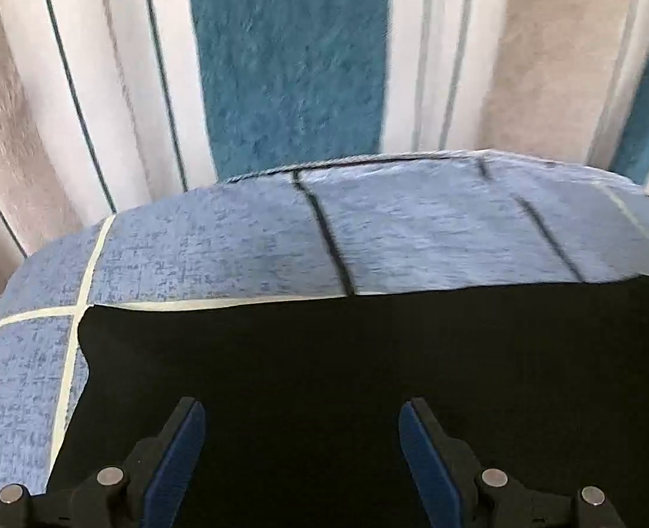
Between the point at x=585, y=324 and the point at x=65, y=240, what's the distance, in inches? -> I'd say 14.5in.
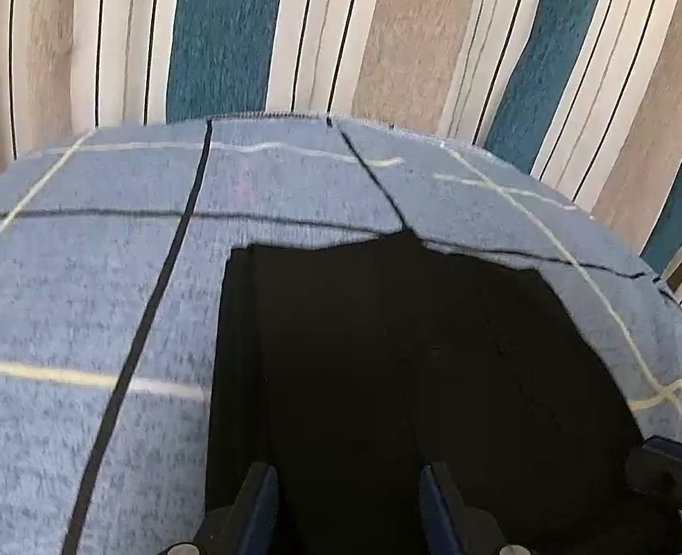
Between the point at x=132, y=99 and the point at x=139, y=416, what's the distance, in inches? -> I'd say 20.5in.
